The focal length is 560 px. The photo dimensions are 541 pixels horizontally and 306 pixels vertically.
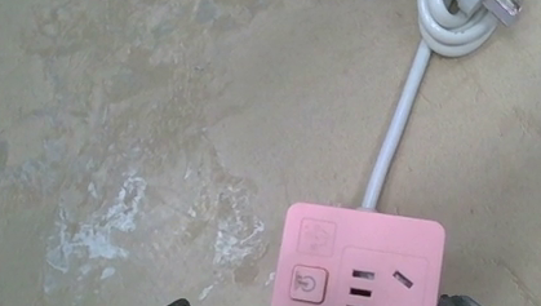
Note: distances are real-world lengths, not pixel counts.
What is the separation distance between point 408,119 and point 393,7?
6.5 cm

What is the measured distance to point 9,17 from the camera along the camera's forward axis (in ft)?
1.171

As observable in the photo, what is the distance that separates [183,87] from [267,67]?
0.048 meters

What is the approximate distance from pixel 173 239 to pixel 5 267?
94 millimetres

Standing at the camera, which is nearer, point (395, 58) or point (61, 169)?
point (395, 58)

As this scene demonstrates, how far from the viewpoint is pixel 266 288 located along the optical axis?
0.942 ft

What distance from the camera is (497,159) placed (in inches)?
10.99

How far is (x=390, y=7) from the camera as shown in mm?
312

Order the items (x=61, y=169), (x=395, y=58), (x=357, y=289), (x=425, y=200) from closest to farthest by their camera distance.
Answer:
(x=357, y=289), (x=425, y=200), (x=395, y=58), (x=61, y=169)

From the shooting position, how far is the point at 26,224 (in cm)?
32.3

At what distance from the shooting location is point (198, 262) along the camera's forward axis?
0.298 m

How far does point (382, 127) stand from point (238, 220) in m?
0.092

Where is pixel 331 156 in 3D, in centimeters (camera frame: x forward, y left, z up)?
(29.7, -3.3, -0.2)

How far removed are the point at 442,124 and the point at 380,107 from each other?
0.113 feet

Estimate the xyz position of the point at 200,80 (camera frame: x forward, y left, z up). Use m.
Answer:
(0.323, 0.037, 0.039)

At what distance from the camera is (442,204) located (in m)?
0.279

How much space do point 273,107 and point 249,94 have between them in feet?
0.050

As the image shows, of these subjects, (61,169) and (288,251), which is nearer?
(288,251)

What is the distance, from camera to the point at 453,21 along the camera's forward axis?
28.0cm

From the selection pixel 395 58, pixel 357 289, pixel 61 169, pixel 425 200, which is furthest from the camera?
pixel 61 169

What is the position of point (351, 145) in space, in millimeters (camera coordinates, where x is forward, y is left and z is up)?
(297, -44, 4)

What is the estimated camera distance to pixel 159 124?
322 millimetres
